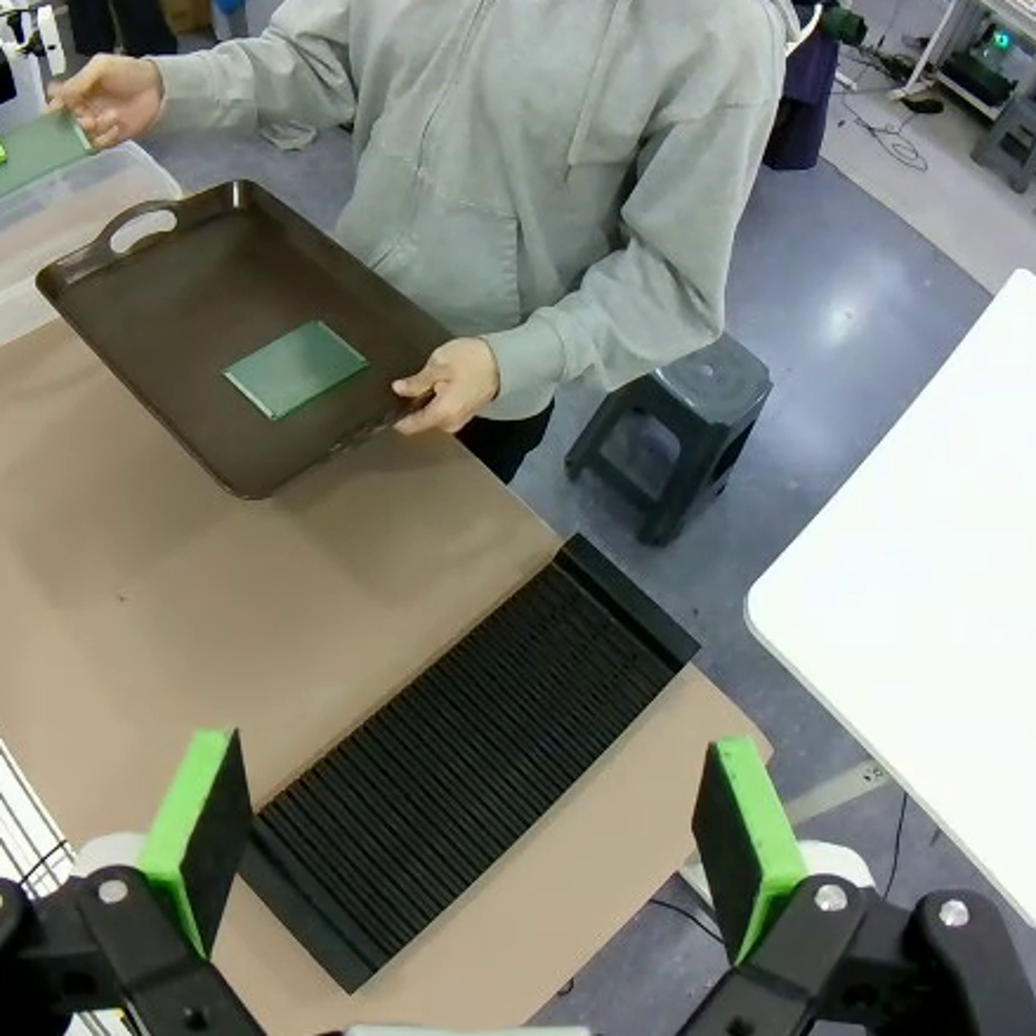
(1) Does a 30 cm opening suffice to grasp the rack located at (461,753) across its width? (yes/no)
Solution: yes
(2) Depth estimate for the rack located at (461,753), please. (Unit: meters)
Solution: Maybe 0.776 m.
